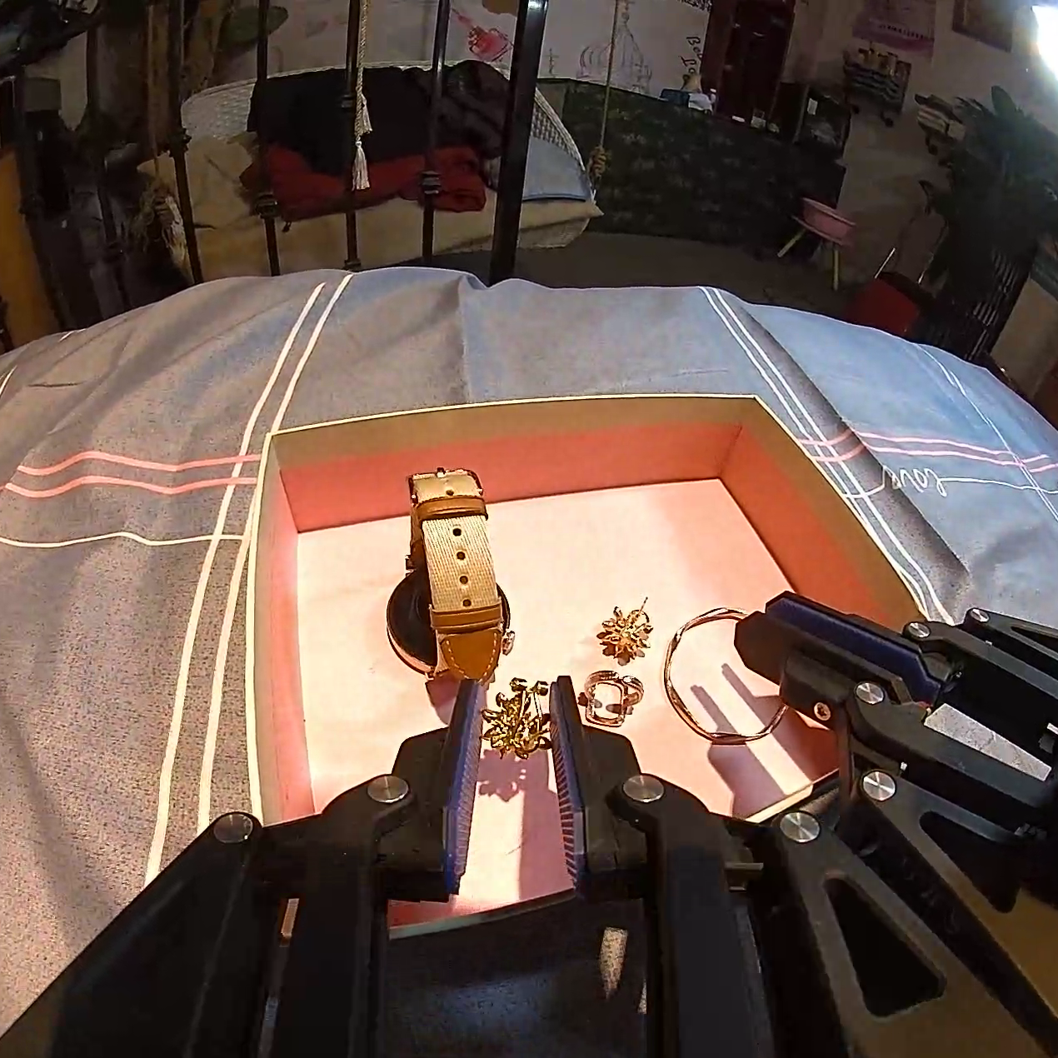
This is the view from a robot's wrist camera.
(1) If the robot picked up the gold flower earring, would it need to carry it left or right to reach the tan-strap watch?
Solution: left
(2) in the picture, is the open box located at (511, 411) down or up relative to the gold flower brooch?
Solution: up
(3) Please state whether the tan-strap watch is down or up from the open box located at (511, 411) in the image frame.
Solution: down
(4) Determine whether the gold flower earring is down or up from the open box located at (511, 411) in the image.
Solution: down
